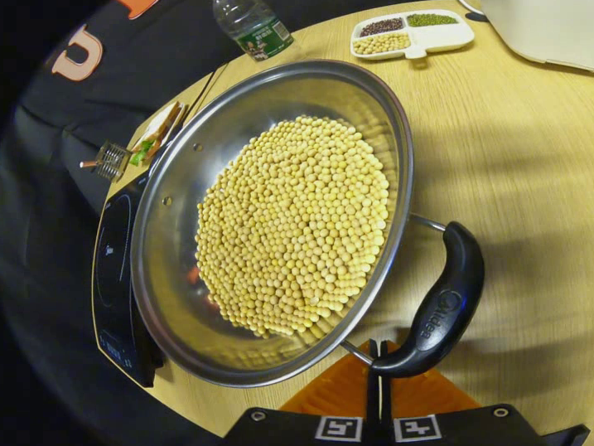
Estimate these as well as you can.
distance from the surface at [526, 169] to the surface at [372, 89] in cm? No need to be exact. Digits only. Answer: 12
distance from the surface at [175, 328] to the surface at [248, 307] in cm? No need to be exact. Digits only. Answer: 7
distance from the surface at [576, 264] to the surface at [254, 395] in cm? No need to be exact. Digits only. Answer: 28
